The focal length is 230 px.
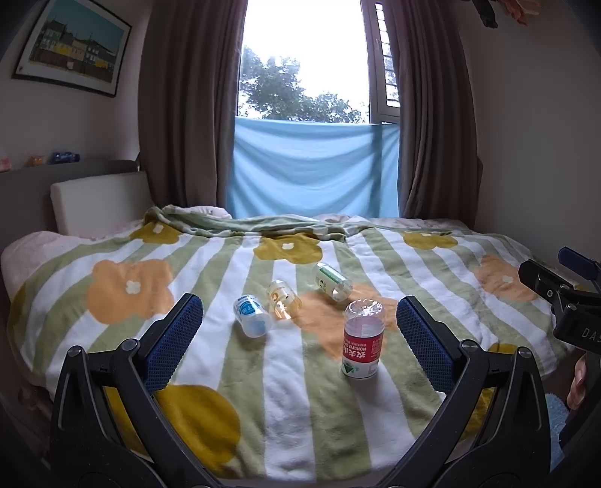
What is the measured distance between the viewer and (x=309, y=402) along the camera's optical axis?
26.4 cm

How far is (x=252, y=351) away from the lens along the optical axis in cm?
36.5

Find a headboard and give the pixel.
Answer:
(25, 194)

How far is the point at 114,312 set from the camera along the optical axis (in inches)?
14.16

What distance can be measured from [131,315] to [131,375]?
48.0 cm

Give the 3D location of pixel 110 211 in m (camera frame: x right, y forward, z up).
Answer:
(-0.856, 0.781, 0.082)

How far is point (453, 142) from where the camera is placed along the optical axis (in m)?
1.17

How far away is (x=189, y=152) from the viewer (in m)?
1.07

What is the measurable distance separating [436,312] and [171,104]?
150.7cm

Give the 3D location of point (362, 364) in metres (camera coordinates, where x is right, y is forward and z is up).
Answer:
(0.094, 0.300, -0.205)

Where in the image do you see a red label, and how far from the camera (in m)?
(363, 340), 0.294 m

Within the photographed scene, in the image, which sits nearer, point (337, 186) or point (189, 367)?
point (189, 367)

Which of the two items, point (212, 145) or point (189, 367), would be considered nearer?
point (189, 367)

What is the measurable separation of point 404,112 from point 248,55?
1.05 m

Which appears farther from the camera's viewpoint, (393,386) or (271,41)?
(271,41)

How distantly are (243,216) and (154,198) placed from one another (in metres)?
0.57

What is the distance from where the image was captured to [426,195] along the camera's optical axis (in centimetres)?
126.6

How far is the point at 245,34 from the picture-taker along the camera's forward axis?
3.635 ft

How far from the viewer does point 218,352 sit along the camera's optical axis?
34.8 cm
